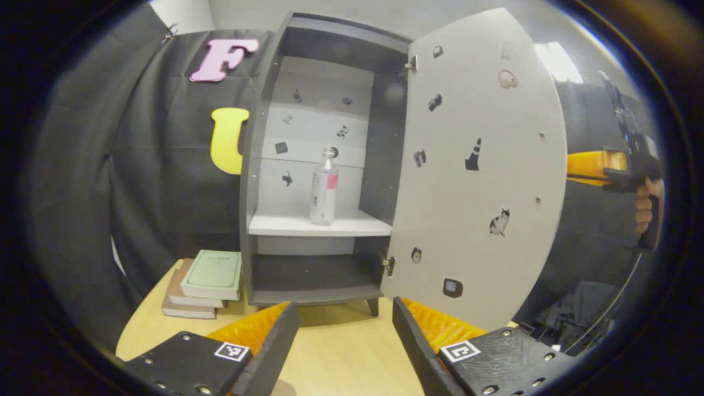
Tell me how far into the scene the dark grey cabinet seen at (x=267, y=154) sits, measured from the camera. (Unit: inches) Estimated at 25.7 inches.
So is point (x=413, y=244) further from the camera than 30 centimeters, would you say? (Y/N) Y
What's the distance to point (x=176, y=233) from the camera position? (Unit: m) Maybe 0.676 meters.
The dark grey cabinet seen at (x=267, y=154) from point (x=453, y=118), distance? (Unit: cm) approx 56.4 centimeters
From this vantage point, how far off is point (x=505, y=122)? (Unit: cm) Approximately 24.7 centimeters.
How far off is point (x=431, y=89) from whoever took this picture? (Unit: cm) It's 40.0 centimeters away.
